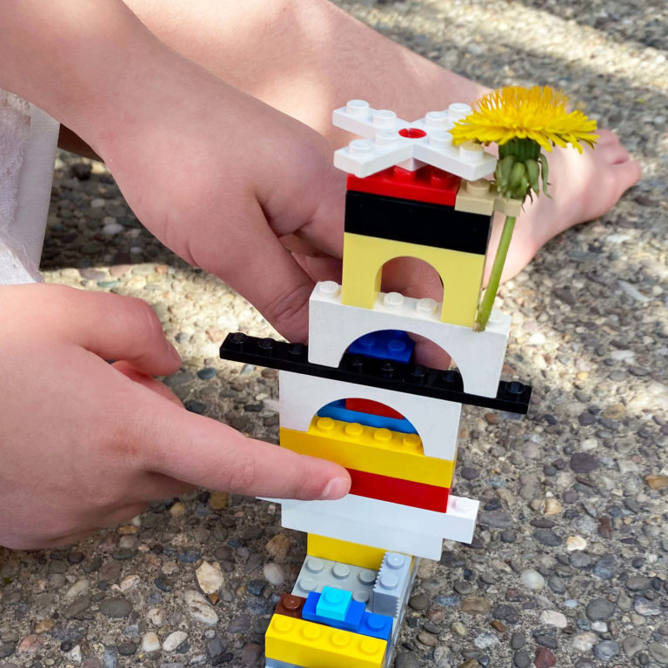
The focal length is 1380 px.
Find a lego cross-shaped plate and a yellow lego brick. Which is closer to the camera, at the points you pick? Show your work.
Lego cross-shaped plate: pixel (406, 142), depth ≈ 30.8 cm
Yellow lego brick: pixel (369, 450), depth ≈ 35.6 cm
Compare the depths: 30.8 < 35.6
Closer: lego cross-shaped plate
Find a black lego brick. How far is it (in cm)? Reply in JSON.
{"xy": [371, 373], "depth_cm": 33.9}
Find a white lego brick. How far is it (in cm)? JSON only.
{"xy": [384, 523], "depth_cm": 36.6}
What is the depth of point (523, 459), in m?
0.44
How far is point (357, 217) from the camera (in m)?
0.32
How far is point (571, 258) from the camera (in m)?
0.52
